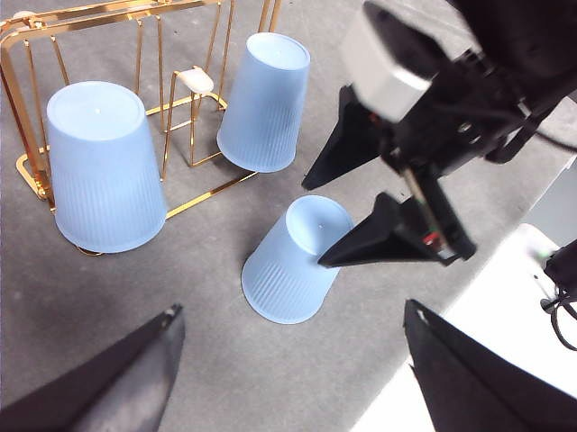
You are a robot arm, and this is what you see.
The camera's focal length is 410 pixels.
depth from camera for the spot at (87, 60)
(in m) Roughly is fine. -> About 0.48 m.
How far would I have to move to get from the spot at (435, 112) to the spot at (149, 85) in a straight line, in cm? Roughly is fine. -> About 37 cm.
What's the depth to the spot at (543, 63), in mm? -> About 193 mm.
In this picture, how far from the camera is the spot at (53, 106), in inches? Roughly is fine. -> About 10 in.
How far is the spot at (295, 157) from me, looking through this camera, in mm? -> About 497 mm.
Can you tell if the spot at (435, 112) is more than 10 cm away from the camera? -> Yes.
